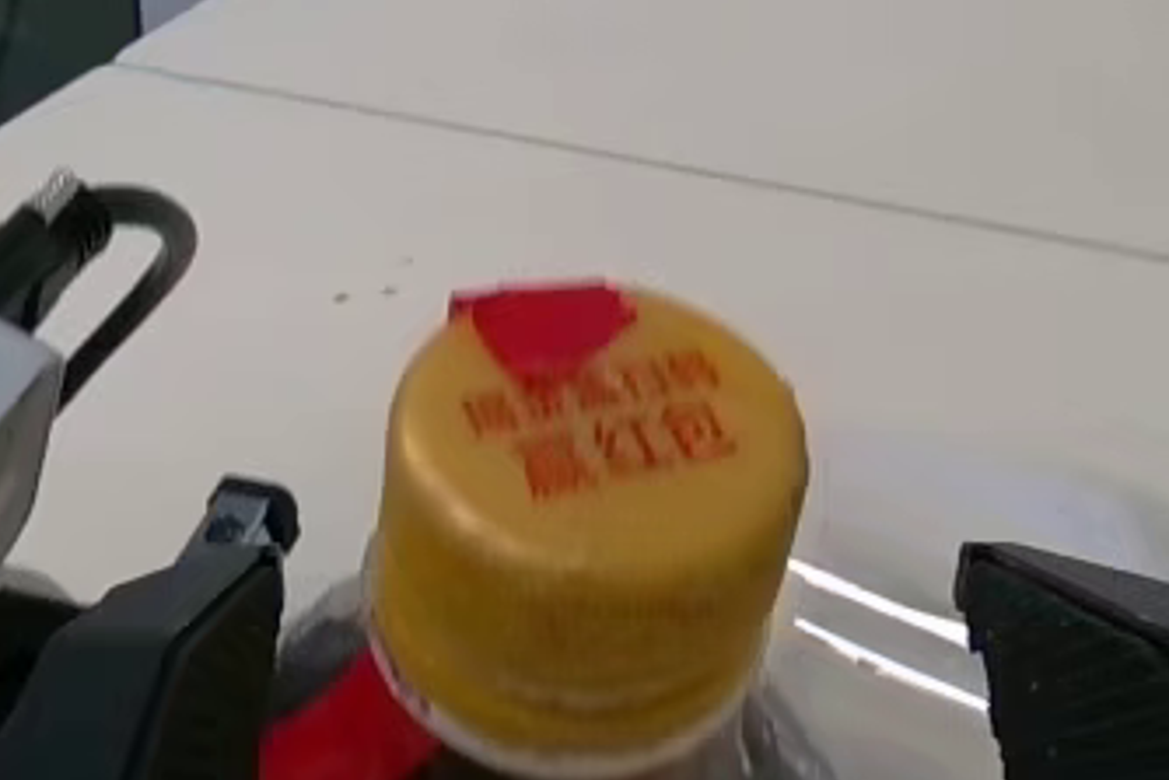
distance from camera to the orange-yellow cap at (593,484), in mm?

91 millimeters

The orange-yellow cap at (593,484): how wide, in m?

0.028 meters

